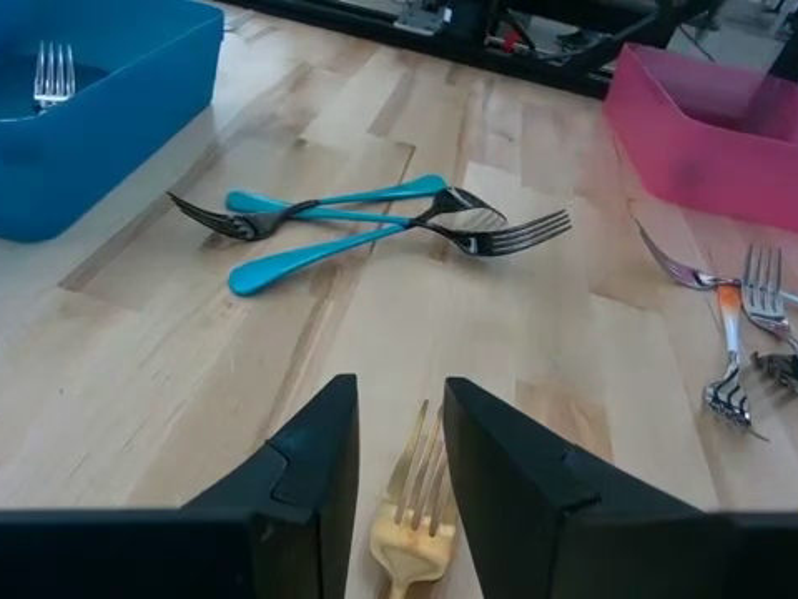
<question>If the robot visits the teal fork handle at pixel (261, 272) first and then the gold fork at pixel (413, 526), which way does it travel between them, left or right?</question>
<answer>Right</answer>
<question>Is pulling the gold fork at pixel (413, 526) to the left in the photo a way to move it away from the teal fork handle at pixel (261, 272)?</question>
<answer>No</answer>
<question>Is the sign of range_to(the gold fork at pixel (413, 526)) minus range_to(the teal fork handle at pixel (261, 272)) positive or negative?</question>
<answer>Negative</answer>
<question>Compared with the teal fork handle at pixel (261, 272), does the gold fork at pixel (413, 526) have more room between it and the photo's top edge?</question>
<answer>Yes</answer>
